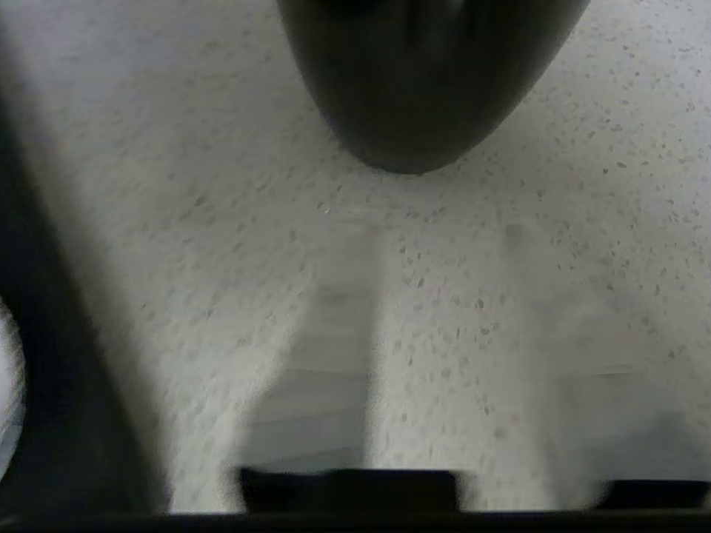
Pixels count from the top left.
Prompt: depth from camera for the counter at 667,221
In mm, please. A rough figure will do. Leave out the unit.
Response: 170

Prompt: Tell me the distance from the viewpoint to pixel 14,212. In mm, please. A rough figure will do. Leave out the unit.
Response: 162

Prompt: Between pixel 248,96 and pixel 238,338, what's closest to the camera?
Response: pixel 238,338

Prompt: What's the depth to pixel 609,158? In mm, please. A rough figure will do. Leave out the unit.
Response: 179

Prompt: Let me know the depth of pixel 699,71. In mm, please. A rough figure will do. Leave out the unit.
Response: 194

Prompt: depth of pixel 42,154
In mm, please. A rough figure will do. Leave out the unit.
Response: 177

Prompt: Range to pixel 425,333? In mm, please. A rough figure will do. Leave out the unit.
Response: 156

